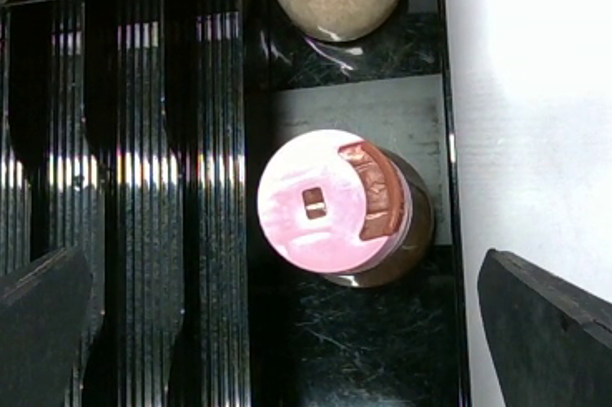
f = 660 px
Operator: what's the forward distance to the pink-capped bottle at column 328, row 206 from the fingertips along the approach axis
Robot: 4.7 cm.
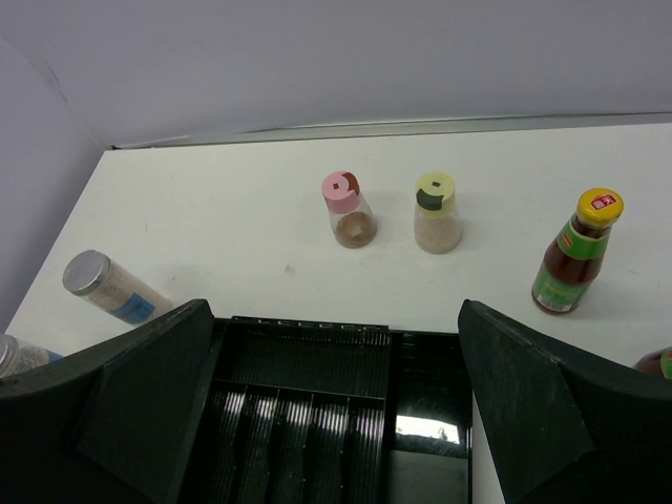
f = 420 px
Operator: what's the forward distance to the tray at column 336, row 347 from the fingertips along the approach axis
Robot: 16.5 cm.
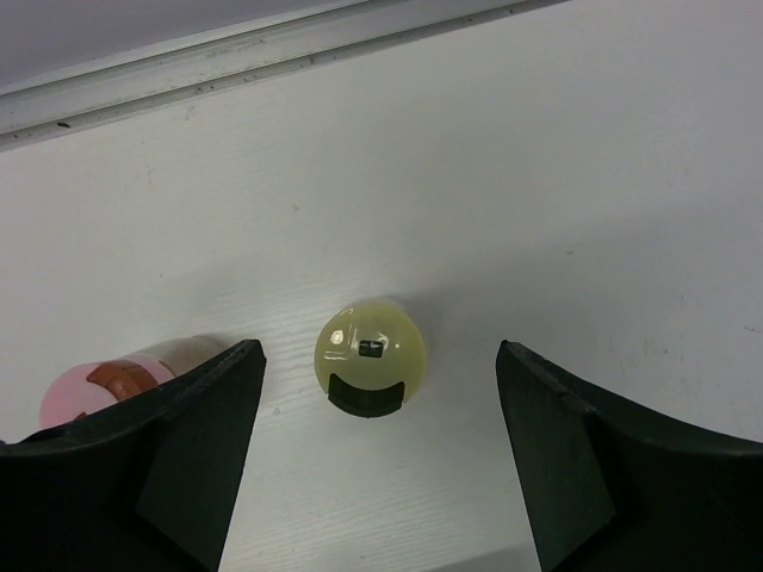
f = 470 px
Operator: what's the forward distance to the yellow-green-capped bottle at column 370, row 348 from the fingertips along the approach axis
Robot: 2.6 cm.
